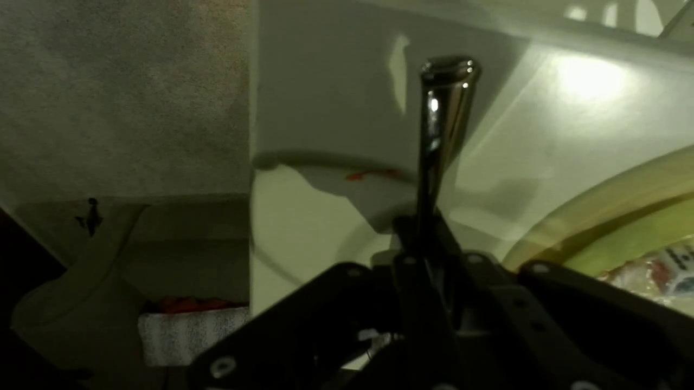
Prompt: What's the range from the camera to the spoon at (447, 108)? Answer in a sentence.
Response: Relative to the camera, the spoon at (447, 108) sits at a depth of 12.7 cm.

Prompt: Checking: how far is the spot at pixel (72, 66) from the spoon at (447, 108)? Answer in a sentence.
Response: Between the spot at pixel (72, 66) and the spoon at (447, 108), the distance is 166.1 cm.

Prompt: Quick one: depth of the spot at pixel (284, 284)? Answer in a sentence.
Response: Measured from the camera, the spot at pixel (284, 284) is 21.2 cm away.

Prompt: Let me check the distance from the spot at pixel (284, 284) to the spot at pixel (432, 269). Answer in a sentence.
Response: The real-world distance between the spot at pixel (284, 284) and the spot at pixel (432, 269) is approximately 9.1 cm.

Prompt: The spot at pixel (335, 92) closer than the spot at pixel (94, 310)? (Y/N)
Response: Y

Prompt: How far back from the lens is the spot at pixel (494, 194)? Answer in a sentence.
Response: The spot at pixel (494, 194) appears at a camera distance of 16.0 cm.

